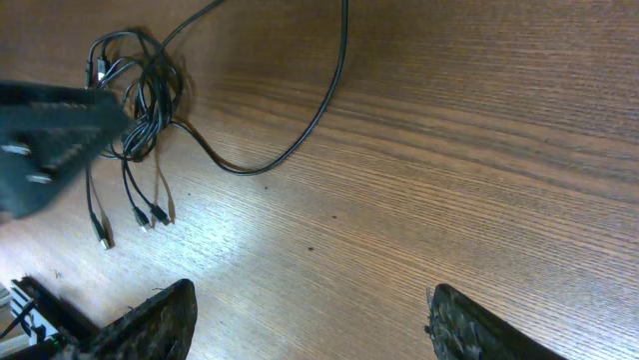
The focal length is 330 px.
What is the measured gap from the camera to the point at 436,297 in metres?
0.092

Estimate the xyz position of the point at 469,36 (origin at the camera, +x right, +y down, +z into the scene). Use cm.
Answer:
(9.1, -8.5, 19.1)

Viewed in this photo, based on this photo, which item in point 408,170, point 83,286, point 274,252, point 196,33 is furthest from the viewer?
point 83,286

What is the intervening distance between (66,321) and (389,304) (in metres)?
0.486

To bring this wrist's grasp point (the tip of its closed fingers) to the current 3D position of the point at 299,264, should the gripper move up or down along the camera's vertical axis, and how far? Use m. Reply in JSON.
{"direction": "down", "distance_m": 0.034}

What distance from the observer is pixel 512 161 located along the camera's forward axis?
18.4 cm

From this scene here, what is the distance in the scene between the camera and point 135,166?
14.51 inches

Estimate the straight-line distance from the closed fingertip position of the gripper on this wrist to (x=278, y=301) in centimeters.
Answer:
19.7

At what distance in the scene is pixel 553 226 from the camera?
0.176 m

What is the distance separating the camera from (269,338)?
28.4cm

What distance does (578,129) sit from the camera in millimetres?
168

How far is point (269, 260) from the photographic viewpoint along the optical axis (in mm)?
278

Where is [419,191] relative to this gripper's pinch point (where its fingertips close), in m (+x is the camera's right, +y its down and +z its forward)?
(0.067, -0.027, 0.117)

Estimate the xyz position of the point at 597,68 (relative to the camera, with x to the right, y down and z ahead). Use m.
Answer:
(0.143, -0.056, 0.163)

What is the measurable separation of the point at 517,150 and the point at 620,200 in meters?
0.052

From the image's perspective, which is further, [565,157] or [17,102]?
[17,102]

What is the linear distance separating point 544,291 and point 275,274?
19.0 centimetres

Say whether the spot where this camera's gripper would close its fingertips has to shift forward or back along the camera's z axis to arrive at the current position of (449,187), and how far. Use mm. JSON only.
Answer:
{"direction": "forward", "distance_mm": 107}

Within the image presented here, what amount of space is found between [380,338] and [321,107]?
17.3 centimetres

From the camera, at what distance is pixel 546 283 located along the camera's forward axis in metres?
0.179

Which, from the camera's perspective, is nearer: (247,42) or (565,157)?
(565,157)

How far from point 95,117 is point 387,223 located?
21.0 cm

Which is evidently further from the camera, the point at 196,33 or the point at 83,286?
the point at 83,286

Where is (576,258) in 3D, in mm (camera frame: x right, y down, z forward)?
(139, 42, 172)

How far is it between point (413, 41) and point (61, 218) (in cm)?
52.9

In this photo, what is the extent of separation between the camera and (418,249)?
214mm

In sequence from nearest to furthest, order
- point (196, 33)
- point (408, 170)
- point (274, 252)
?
point (408, 170) → point (274, 252) → point (196, 33)
